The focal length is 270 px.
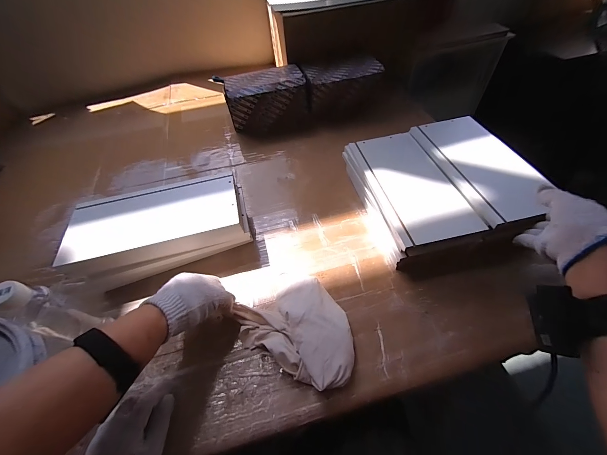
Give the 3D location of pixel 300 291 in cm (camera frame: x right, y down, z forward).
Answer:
(-0.4, 10.8, 45.4)

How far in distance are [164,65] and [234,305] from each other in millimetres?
1411

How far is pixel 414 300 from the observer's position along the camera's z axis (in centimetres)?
46.5

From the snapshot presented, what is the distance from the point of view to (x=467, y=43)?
101.8 cm

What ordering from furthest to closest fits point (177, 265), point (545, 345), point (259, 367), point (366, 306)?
point (177, 265)
point (366, 306)
point (259, 367)
point (545, 345)

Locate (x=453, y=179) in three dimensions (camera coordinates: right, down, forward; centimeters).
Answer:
(28.5, -9.1, 50.9)

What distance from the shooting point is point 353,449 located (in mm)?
429

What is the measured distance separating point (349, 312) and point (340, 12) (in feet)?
2.936

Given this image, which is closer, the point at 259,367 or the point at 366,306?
the point at 259,367

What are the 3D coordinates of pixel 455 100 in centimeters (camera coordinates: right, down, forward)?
(64.6, -54.4, 114.4)

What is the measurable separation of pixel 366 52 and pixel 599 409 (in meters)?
1.015

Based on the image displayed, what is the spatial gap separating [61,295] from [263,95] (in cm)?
67.9

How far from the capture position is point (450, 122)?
61.7 centimetres

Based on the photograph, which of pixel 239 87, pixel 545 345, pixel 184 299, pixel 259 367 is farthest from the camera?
pixel 239 87

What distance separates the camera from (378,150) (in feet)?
1.958

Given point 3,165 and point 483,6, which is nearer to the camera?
point 3,165

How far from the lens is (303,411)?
37.5 cm

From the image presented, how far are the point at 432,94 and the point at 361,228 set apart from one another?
868mm

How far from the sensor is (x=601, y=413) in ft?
0.805

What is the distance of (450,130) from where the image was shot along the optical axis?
1.959 ft

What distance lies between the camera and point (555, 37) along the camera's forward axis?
1.265 metres

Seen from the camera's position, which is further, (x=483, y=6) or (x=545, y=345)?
(x=483, y=6)

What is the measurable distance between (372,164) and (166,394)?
0.541 metres
